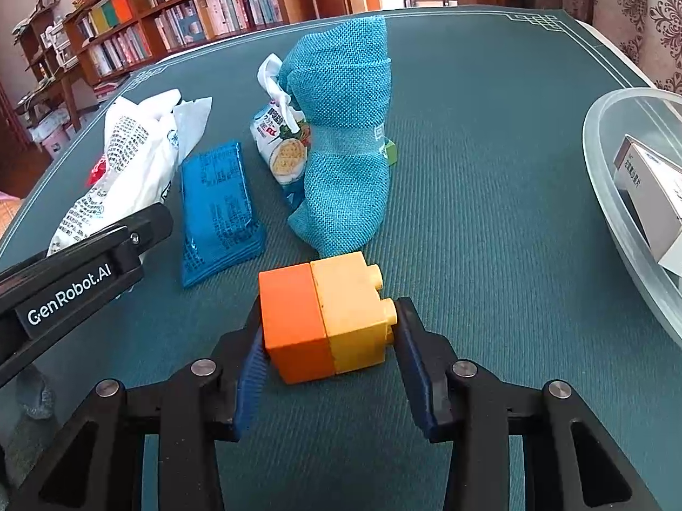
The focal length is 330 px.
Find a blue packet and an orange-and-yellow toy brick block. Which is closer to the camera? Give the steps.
Blue packet: at (224, 233), depth ≈ 16.4 cm
Orange-and-yellow toy brick block: at (326, 320), depth ≈ 9.8 cm
Comparison: 9.8 < 16.4
Closer to the camera: orange-and-yellow toy brick block
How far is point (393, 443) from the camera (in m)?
0.10
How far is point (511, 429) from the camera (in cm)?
6.0
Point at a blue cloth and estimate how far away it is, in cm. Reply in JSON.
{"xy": [335, 74], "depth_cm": 12.3}
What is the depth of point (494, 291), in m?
0.13
